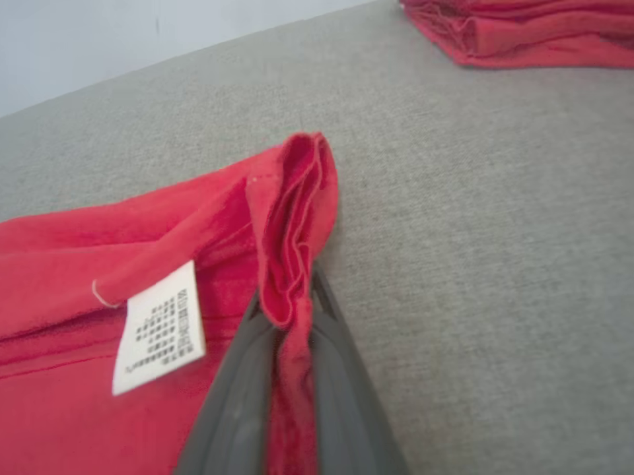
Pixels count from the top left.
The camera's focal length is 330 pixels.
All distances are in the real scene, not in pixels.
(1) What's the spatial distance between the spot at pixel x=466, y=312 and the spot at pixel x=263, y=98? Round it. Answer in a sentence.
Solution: I'd say 0.17 m.
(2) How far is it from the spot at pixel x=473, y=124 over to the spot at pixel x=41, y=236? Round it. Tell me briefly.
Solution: Approximately 0.20 m.
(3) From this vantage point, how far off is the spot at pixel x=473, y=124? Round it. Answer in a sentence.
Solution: The spot at pixel x=473, y=124 sits about 0.16 m away.
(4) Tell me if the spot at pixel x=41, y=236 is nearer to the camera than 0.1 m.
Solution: Nope
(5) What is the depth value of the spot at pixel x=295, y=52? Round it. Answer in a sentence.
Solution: I'd say 0.25 m.
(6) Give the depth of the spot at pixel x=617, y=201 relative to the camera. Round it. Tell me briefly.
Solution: About 0.12 m.
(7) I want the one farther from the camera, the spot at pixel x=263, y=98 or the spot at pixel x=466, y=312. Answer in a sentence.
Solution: That's the spot at pixel x=263, y=98.
